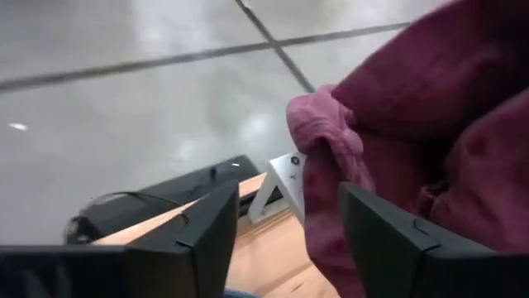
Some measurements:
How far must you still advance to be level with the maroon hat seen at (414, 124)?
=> The maroon hat seen at (414, 124): 8.6 cm.
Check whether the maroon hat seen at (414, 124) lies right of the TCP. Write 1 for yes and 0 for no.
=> 1
